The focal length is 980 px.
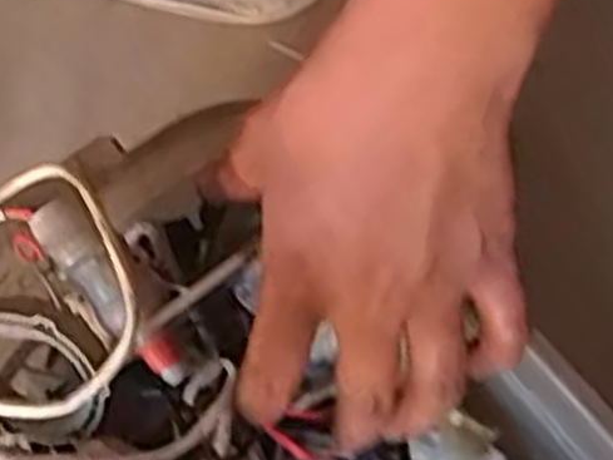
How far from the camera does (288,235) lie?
1.084 ft

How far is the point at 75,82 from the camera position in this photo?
0.613 metres

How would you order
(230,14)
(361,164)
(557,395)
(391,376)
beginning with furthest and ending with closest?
(230,14) → (557,395) → (391,376) → (361,164)

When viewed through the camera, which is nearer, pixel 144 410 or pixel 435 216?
pixel 435 216

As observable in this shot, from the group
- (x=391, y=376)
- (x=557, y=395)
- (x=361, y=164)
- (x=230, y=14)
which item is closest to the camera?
(x=361, y=164)

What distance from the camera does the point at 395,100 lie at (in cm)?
30.1

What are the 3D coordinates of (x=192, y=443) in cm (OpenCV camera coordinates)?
(-4.3, 8.0, 37.0)

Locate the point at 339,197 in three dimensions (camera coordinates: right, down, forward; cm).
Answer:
(1.0, -1.1, 31.5)

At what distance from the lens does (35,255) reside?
38.5 centimetres

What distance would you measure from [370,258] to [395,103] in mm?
54

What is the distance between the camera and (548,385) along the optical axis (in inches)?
15.30

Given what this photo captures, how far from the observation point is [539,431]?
426mm

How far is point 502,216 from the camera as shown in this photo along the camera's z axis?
0.338 m

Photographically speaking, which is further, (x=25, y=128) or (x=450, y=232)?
(x=25, y=128)

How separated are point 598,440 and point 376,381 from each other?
9.5 centimetres

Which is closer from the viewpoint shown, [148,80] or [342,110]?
[342,110]

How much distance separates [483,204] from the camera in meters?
0.331

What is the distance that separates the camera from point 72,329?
361 millimetres

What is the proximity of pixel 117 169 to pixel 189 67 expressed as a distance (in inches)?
9.44

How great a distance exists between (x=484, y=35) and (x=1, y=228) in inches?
8.05

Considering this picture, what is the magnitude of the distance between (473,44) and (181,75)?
0.354 metres

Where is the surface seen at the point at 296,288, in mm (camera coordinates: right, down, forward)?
(-3, 20, 330)

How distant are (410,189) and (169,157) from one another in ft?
0.399
